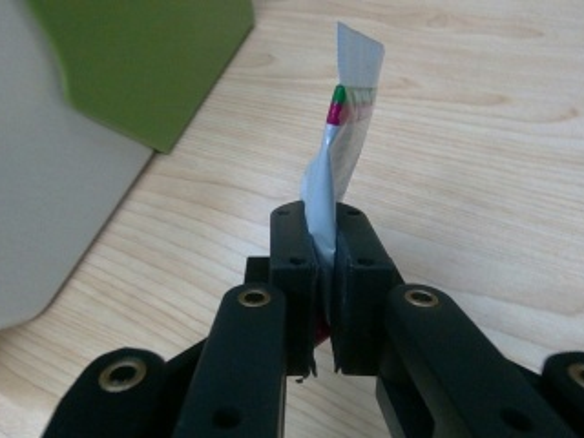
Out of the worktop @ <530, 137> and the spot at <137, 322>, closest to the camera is the spot at <137, 322>.
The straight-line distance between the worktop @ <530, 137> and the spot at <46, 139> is 217 mm.
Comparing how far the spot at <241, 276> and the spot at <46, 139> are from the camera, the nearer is the spot at <46, 139>.
